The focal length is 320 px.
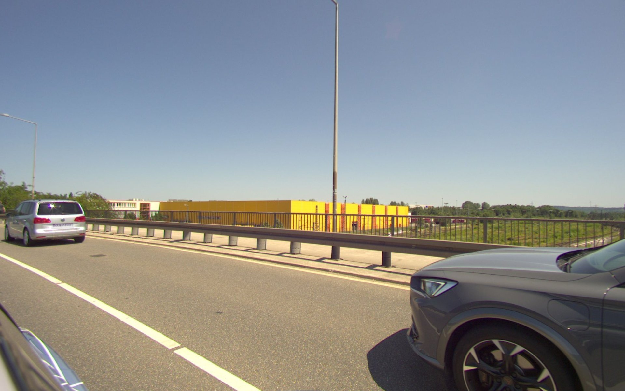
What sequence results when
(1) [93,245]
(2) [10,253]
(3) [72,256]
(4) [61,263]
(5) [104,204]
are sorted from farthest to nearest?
(5) [104,204] > (1) [93,245] > (2) [10,253] > (3) [72,256] > (4) [61,263]

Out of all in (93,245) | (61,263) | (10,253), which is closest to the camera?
(61,263)

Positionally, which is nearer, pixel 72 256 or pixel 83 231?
pixel 72 256

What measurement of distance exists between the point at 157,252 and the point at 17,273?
3400mm

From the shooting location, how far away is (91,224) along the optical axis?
11682 millimetres

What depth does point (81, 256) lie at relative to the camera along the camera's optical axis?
940cm

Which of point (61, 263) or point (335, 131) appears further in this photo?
point (335, 131)

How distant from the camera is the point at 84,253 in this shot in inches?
391

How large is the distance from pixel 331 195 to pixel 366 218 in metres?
1.58

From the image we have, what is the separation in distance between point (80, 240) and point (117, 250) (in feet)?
6.55

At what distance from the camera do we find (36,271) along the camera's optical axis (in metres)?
7.28

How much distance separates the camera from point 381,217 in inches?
387

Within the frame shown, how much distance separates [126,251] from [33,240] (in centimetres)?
330

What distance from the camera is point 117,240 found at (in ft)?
43.5

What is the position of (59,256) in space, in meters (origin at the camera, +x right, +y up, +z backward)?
(-7.18, -1.73, -9.40)

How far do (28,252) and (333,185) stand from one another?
1005 centimetres

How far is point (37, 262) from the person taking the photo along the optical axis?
27.7ft

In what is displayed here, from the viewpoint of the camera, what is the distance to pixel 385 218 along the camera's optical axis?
9758mm

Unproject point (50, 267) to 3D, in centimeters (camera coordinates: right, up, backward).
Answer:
(-610, -168, -771)

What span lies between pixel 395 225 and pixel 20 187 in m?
77.7

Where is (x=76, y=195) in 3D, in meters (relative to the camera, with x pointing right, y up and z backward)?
(-45.76, -0.10, -64.11)

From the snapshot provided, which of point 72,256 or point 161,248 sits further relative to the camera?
point 161,248

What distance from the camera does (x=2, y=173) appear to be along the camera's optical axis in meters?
49.9
